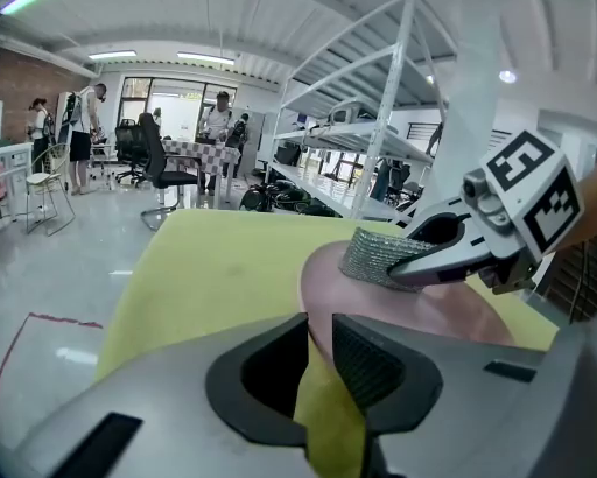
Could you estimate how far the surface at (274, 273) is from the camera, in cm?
approximately 21.4 cm

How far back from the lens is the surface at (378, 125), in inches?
approximately 25.0 in

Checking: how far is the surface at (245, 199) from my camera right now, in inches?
approximately 74.2 in

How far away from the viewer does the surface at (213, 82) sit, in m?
approximately 3.627 m

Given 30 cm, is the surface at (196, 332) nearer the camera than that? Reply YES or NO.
YES

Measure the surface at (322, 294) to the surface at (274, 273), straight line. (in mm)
approximately 67 mm

